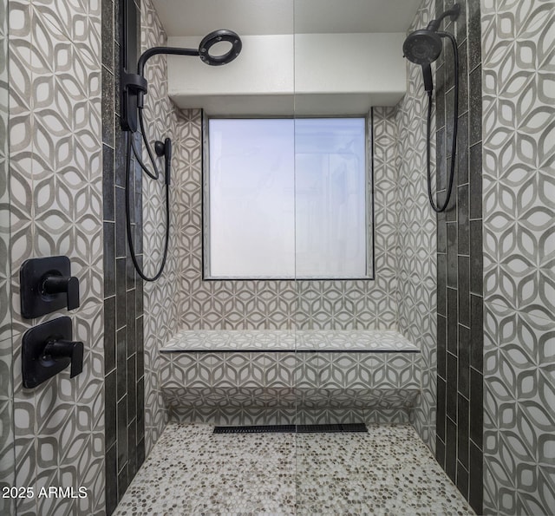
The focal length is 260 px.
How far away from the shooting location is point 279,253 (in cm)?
171

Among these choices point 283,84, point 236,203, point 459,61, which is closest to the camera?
point 459,61

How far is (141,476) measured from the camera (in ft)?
3.63

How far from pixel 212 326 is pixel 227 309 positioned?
0.15 m

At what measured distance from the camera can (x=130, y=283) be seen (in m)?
1.08

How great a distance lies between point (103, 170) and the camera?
2.98 feet

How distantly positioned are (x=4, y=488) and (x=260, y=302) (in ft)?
4.12

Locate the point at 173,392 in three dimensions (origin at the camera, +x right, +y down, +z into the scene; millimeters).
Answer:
(-551, 715, 1389)

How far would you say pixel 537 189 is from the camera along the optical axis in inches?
23.4

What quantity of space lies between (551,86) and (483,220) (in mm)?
309

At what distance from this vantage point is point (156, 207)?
4.39ft

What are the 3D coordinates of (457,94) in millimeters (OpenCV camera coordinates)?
(523, -474, 759)

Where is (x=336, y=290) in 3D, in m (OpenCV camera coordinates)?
(0.20, 0.11, 0.91)

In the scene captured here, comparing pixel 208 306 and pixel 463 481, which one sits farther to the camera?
pixel 208 306

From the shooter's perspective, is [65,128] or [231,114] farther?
[231,114]

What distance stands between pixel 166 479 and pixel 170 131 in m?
1.72

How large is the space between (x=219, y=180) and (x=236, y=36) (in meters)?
0.82

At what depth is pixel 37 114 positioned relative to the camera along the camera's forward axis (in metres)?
0.64

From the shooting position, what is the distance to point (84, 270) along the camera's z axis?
81 cm

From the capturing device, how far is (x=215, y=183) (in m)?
1.71

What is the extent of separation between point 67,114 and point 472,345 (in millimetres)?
1335

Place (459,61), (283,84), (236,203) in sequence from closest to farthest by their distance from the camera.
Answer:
(459,61) → (283,84) → (236,203)

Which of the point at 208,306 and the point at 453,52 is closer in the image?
the point at 453,52
